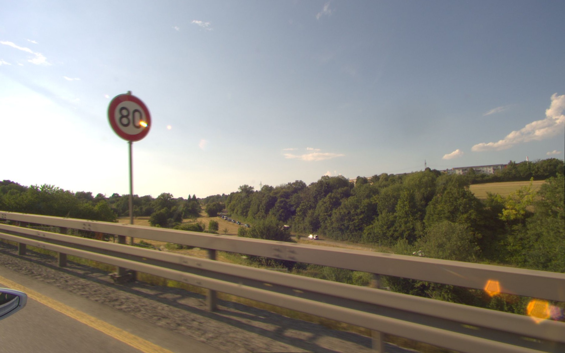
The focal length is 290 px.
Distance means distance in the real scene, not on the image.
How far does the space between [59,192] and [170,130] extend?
81.3 metres

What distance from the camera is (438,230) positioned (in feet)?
115

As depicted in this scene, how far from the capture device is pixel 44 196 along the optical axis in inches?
2502

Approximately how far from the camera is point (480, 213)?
236 ft

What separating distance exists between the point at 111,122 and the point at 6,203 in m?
76.2

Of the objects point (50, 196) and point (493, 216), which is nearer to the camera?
point (50, 196)

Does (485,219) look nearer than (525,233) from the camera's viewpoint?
No

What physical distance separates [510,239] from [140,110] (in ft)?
270

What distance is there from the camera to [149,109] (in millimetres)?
4992

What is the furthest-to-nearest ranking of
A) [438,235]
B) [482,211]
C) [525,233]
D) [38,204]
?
[482,211] → [525,233] → [38,204] → [438,235]

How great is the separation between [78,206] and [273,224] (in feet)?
147

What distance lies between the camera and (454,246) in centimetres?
3262

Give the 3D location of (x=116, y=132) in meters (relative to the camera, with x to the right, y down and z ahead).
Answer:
(-2.62, -0.76, 4.55)

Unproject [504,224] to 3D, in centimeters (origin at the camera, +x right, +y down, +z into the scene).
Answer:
(5685, 1064, 7412)

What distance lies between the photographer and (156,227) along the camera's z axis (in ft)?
13.9

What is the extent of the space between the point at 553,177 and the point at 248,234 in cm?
7352

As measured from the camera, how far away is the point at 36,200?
62087 mm

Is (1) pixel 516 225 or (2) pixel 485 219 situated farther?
(2) pixel 485 219

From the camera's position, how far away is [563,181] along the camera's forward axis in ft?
220

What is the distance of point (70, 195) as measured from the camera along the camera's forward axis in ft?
228

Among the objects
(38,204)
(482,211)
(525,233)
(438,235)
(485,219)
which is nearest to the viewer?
(438,235)

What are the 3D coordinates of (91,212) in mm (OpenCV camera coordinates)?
(-42838, 6605, 64601)

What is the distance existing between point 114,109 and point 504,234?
8786 centimetres
